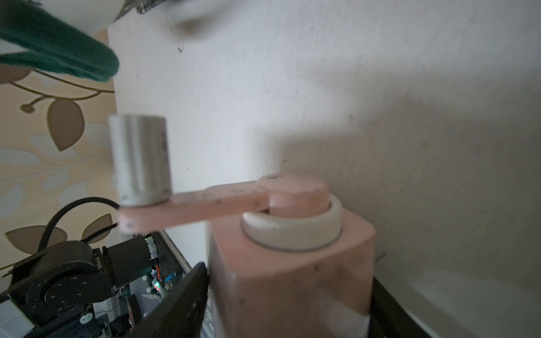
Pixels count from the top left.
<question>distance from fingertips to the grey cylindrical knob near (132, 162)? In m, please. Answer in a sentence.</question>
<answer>The gap between the jaw tips and the grey cylindrical knob near (132, 162) is about 0.078 meters.</answer>
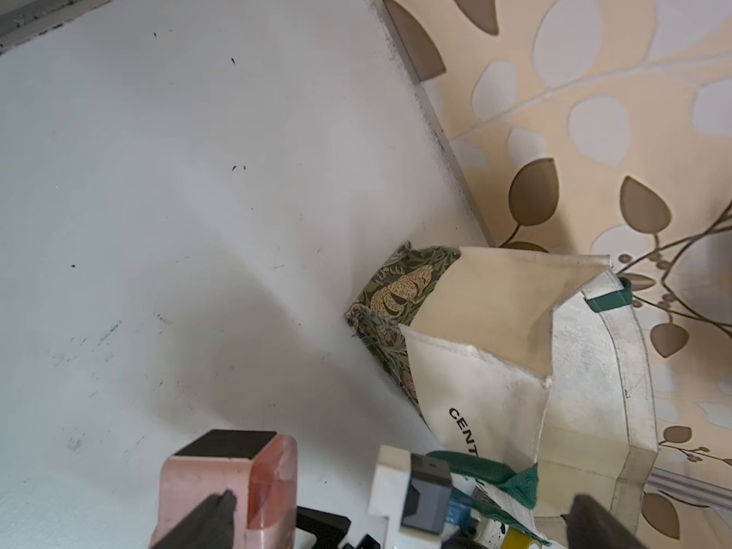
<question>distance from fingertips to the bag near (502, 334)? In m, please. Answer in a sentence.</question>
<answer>The gap between the jaw tips and the bag near (502, 334) is about 0.208 meters.</answer>
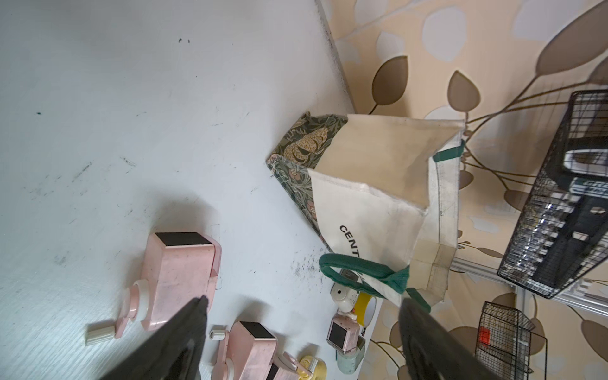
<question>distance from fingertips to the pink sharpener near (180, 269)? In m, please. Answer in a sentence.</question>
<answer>The gap between the jaw tips and the pink sharpener near (180, 269) is about 0.165 meters.</answer>
